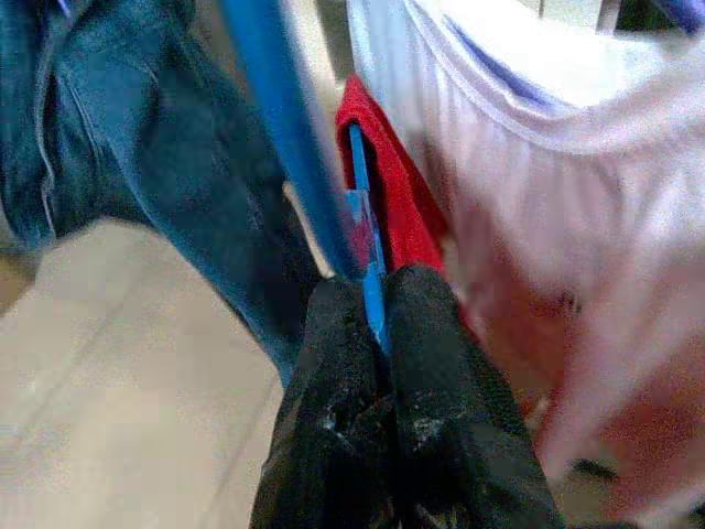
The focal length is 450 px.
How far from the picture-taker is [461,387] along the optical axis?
6.2cm

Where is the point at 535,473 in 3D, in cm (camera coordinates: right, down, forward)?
(2.4, 2.8, 5.8)

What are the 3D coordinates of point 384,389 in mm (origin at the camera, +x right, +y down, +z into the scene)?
(5, 20, 68)

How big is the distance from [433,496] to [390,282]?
0.132 feet

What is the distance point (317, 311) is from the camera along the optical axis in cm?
8.1

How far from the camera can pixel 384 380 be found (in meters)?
0.07

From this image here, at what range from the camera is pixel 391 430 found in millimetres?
63

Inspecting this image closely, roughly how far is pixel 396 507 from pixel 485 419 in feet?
0.06

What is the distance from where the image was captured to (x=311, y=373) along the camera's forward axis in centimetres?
6.7

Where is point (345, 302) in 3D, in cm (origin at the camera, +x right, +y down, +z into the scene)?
(-0.1, 0.8, 8.0)

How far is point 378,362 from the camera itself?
69 millimetres

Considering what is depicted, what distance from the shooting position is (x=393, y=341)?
0.07 m

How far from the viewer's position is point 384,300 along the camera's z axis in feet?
0.27

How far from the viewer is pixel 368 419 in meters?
0.06
